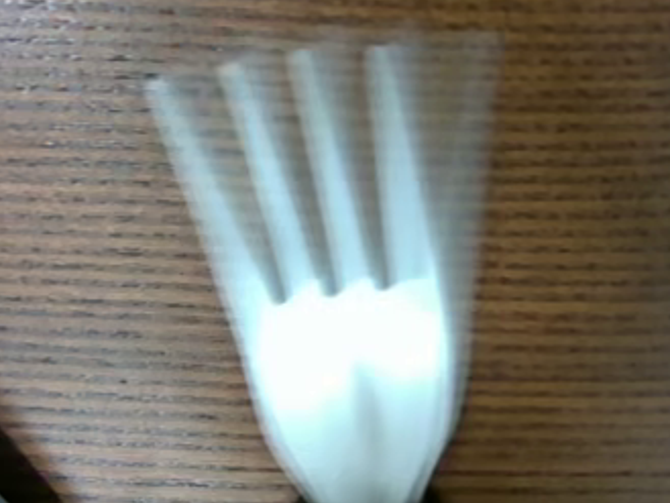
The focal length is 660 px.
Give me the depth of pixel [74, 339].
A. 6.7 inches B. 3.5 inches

B

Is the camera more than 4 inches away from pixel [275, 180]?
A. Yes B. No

B

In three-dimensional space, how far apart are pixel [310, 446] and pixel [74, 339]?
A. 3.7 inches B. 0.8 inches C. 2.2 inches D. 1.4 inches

D

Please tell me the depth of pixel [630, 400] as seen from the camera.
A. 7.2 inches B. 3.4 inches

B

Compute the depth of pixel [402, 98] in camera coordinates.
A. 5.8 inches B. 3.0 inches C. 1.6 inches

B

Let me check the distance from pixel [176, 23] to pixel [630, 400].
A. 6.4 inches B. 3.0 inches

B

